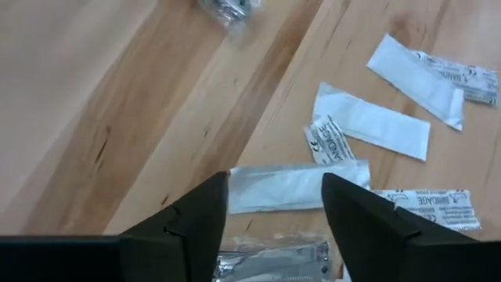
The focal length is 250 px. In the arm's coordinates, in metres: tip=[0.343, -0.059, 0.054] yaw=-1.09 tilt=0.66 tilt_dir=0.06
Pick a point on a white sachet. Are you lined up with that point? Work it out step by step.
White sachet: at (279, 187)
Spot straight below the gripper: (248, 192)
Gap right in the picture ~ 0.018 m
Gap up in the picture ~ 0.003 m
Picture right, in the arm's axes = (cos(yaw), sin(yaw)) = (cos(-1.09), sin(-1.09)) = (0.462, -0.887)
Picture up, in the arm's axes = (-sin(yaw), cos(yaw)) = (0.887, 0.462)
Move = gap right * picture right + gap up * picture up = 0.018 * (0.462, -0.887) + 0.003 * (0.887, 0.462) = (0.011, -0.015) m
Target = tip + move = (0.343, -0.059) + (0.011, -0.015) = (0.354, -0.074) m
Distance to move = sqrt(0.011**2 + (-0.015)**2) = 0.019 m
Lined up (within 0.02 m)? 0.019 < 0.02, so yes
